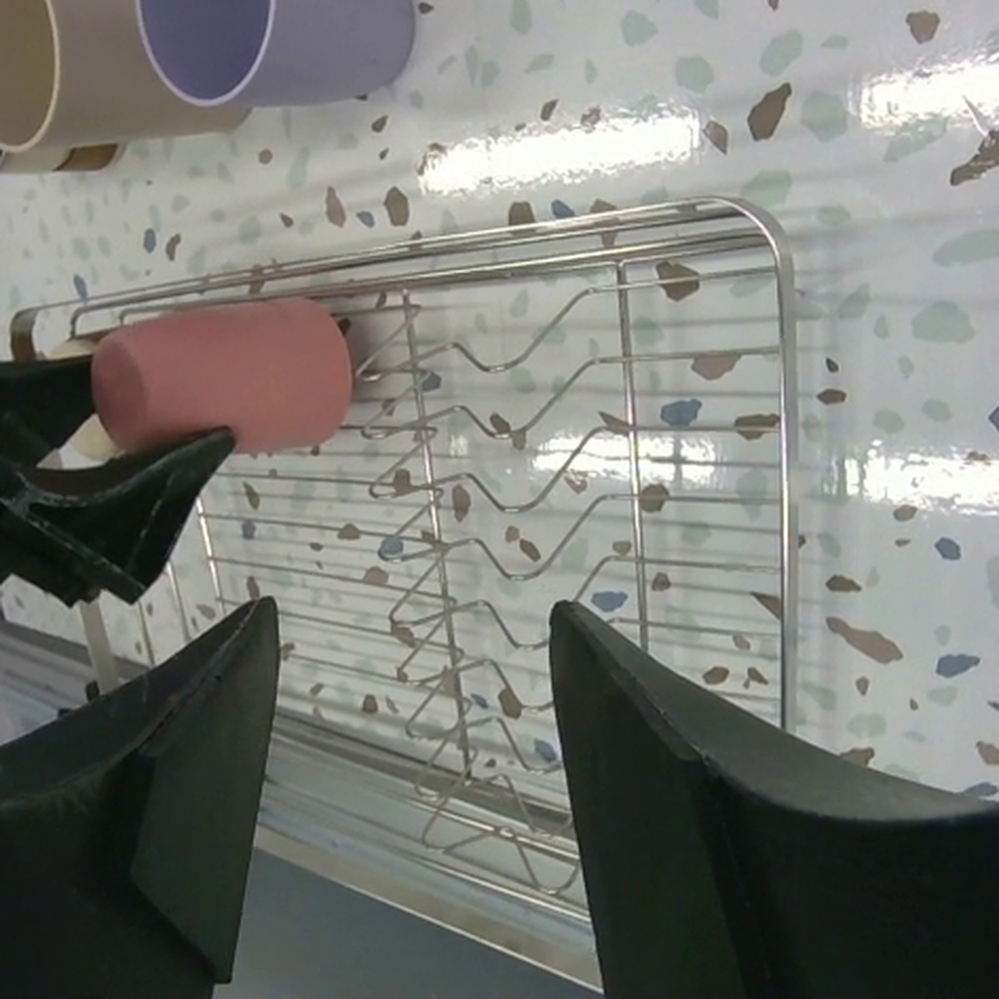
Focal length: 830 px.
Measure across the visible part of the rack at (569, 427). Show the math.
Actual size ≈ 39.1 cm
Edge pixels: (395, 246), (485, 890)
Size in the image = sqrt((485 - 395)^2 + (890 - 246)^2) = 650 px
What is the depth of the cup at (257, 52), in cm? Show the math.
Actual size ≈ 11.7 cm
Edge pixels: (148, 52), (410, 52)
Size in the image = 410 - 148 = 262 px
Distance from the camera = focal length * actual size / size in the image = 830 * 11.7 / 262 = 37.1 cm
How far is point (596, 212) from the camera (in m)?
0.36
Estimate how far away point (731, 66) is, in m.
0.31
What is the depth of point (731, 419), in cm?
35.2
